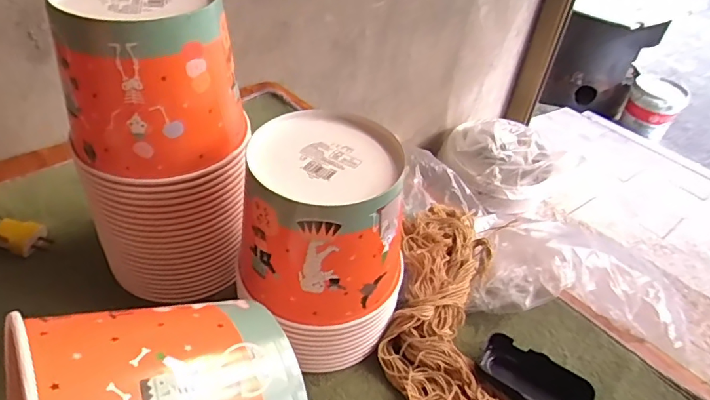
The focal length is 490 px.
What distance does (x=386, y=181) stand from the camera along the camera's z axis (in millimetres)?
394

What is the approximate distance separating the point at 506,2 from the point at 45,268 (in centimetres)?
123.9

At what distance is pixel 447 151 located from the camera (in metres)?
1.34

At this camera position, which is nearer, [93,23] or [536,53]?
[93,23]

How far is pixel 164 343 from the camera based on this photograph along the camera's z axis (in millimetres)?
263

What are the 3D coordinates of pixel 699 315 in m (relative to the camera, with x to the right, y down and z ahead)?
(1.040, 0.349, 1.485)

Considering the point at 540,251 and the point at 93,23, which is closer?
the point at 93,23

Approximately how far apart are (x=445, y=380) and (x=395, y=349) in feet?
0.18

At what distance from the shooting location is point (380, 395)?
472mm

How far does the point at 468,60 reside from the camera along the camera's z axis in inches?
54.67

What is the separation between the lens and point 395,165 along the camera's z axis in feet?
1.35

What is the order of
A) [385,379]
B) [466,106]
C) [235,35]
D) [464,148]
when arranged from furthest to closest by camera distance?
[466,106] > [464,148] > [235,35] > [385,379]

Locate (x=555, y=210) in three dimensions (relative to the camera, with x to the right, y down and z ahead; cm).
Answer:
(71.9, 3.9, 176.4)

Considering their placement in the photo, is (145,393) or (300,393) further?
(300,393)

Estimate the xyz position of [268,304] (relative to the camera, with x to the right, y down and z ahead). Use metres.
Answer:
(-0.077, 0.093, 0.438)

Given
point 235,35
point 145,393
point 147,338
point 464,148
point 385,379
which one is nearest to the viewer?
point 145,393

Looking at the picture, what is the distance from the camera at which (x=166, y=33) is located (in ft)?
1.20

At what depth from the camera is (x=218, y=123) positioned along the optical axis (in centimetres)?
43.3

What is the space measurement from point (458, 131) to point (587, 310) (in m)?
0.90

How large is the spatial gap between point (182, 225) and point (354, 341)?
0.662ft

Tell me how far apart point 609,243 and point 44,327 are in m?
1.81

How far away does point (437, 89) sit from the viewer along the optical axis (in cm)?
135.0

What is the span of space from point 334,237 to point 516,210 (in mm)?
1004
